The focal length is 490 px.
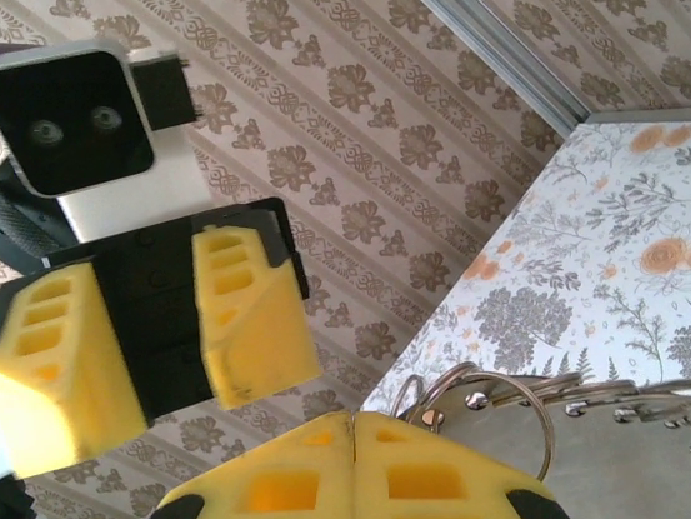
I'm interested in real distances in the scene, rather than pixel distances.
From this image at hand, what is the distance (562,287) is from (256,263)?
47.9 centimetres

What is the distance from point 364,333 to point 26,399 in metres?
0.69

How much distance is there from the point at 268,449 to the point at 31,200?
8.14 inches

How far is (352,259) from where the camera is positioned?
753 millimetres

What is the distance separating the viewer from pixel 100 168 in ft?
0.53

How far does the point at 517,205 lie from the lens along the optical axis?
70.7 centimetres

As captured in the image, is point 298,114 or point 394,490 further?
point 298,114

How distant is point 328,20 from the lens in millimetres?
659

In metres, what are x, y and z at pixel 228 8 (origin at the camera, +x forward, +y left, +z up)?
(0.634, 0.155, 0.331)

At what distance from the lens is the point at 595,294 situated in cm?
49.0

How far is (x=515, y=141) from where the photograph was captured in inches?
29.64

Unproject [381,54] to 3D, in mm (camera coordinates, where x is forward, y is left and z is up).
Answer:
(683, -51, 290)

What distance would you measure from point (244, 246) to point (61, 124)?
7.1 cm

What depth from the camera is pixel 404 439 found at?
7.8 cm

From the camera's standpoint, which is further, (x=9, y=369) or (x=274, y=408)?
(x=274, y=408)

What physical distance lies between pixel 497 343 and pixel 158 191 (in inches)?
18.93

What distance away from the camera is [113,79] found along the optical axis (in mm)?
151

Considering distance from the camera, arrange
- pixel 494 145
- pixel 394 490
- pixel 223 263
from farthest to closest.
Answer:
pixel 494 145
pixel 223 263
pixel 394 490

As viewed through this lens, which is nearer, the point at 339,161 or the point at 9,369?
the point at 9,369

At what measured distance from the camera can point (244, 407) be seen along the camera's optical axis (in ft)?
2.56

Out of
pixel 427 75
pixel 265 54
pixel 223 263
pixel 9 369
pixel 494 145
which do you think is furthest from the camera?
pixel 494 145

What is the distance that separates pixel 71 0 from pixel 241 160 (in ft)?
0.93

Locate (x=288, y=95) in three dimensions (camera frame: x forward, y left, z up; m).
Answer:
(0.676, 0.080, 0.228)
